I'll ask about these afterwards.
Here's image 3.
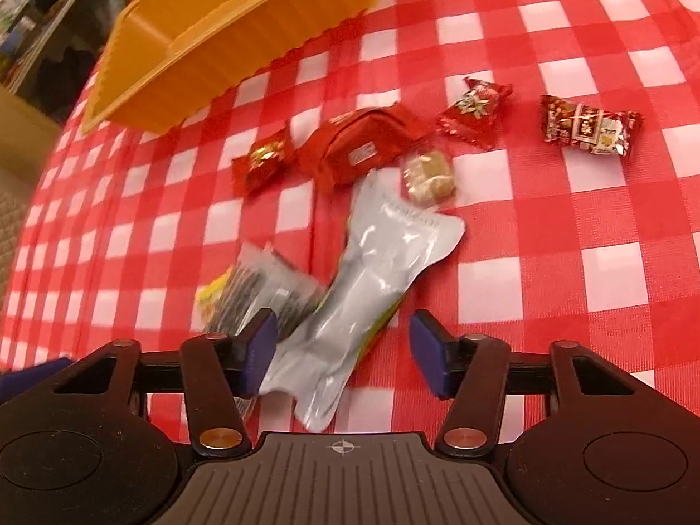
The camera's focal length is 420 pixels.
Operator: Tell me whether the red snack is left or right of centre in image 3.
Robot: Right.
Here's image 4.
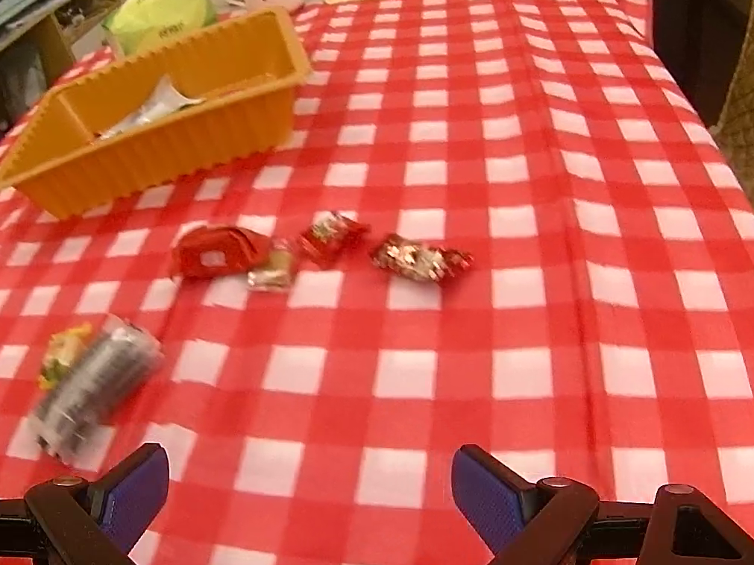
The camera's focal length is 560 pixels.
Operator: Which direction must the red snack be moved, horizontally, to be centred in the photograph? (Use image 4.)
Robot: Right.
